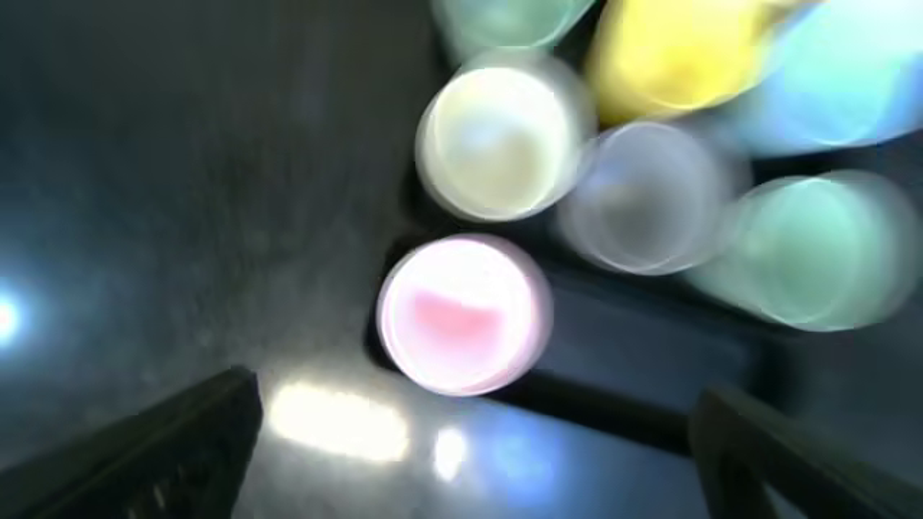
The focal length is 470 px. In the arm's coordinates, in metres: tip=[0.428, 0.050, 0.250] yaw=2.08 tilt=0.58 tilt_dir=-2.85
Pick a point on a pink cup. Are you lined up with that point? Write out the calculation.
Pink cup: at (462, 313)
Going straight down, the gripper lands at: (431, 355)
Offset right in the image ≈ 0.016 m
Offset up in the image ≈ 0.022 m
Image right, in the arm's axes = (cos(yaw), sin(yaw)) = (cos(2.08), sin(2.08)) = (-0.487, 0.873)
Image up, in the arm's axes = (-sin(yaw), cos(yaw)) = (-0.873, -0.487)
Move = offset right × image right + offset up × image up = 0.016 × (-0.487, 0.873) + 0.022 × (-0.873, -0.487) = (-0.027, 0.003) m
Target = tip + move = (0.428, 0.050) + (-0.027, 0.003) = (0.401, 0.053) m
Length of the move = √((-0.027)² + 0.003²) = 0.027 m
Lined up (within 0.02 m)? 0.027 ≥ 0.02, so no
